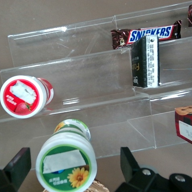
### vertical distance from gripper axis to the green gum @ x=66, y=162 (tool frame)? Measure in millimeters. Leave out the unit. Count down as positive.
1

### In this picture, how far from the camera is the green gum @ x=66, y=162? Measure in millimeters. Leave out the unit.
133

